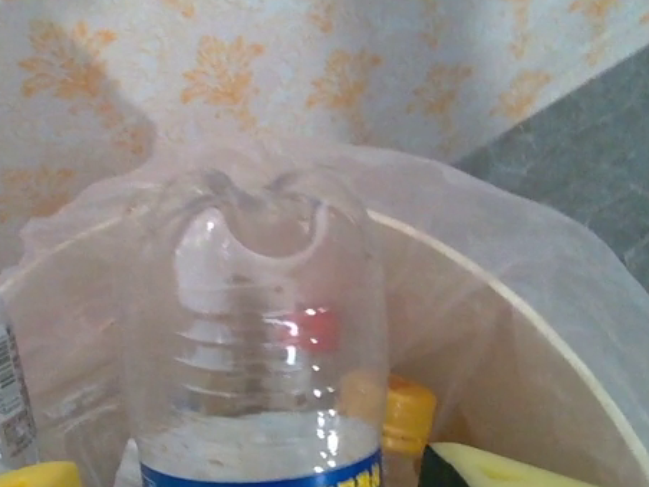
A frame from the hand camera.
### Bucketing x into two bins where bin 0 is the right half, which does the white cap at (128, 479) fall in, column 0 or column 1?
column 1

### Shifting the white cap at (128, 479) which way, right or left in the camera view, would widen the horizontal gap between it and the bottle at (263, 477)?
left

